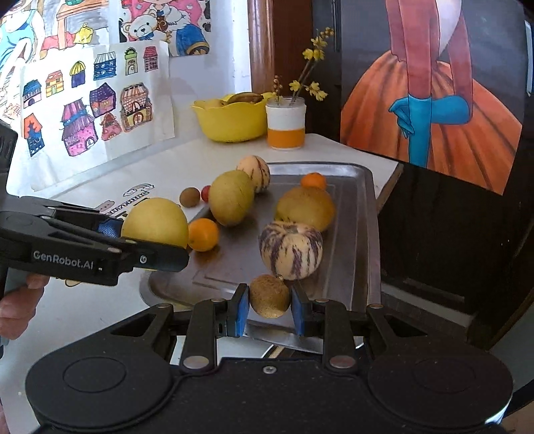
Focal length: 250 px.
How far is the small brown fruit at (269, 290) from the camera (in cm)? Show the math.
Physical size ≈ 2.6 cm
Edge pixels: (269, 274), (270, 318)
Apparent size = √((270 − 269)² + (318 − 274)²) = 44 px
Distance = focal length × physical size / apparent size = 250 × 2.6 / 44 = 14.8 cm
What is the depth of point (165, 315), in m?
0.082
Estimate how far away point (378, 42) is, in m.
0.512
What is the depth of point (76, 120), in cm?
34.0
